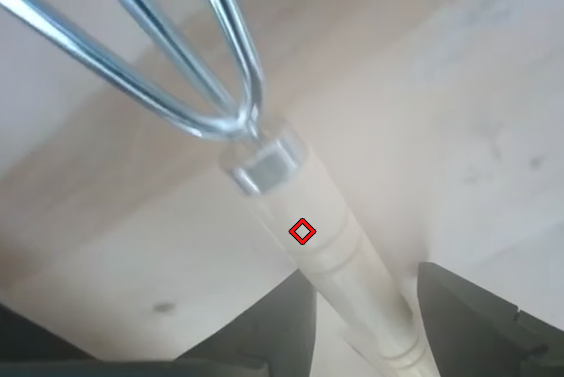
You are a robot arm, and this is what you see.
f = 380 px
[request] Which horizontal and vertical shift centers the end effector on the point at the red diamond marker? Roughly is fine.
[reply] Left 15 mm, up 25 mm
